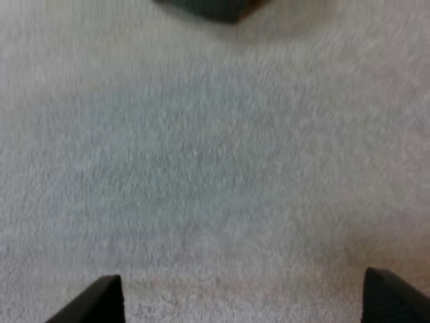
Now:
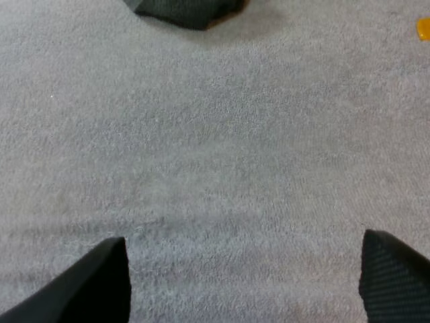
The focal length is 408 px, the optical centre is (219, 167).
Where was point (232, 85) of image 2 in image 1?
[276, 105]
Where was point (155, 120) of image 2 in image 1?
[193, 153]
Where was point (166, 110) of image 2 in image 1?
[206, 142]
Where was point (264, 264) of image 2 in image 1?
out of view
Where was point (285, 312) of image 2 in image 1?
out of view
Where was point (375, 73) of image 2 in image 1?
out of view
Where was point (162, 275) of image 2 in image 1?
out of view
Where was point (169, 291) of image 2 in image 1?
out of view
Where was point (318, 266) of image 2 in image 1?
out of view
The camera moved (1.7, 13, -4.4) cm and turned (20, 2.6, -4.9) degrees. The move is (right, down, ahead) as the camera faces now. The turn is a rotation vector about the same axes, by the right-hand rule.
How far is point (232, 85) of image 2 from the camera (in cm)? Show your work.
In image 1: (276, 105)
Lens distortion: small
Without the rotation = (276, 105) rotated by (-20, -2.6, 4.9) degrees = (256, 253)
Parallax in y = 253 - 85 = 168 px
Pixels from centre = 253 - 167 = 86 px
Depth = (focal length × move down - pixels from centre × move ahead) / parallax = (408 × 13 - 86 × (-4.4)) / 168 = (5304 - (-378.4)) / 168 = 5682.4 / 168 = 33.8 cm
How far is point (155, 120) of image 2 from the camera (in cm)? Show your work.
In image 1: (193, 153)
Lens distortion: small
Without the rotation = (193, 153) rotated by (-20, -2.6, 4.9) degrees = (167, 297)
Parallax in y = 297 - 120 = 177 px
Pixels from centre = 297 - 167 = 130 px
Depth = (focal length × move down - pixels from centre × move ahead) / parallax = (408 × 13 - 130 × (-4.4)) / 177 = (5304 - (-572)) / 177 = 5876 / 177 = 33.2 cm
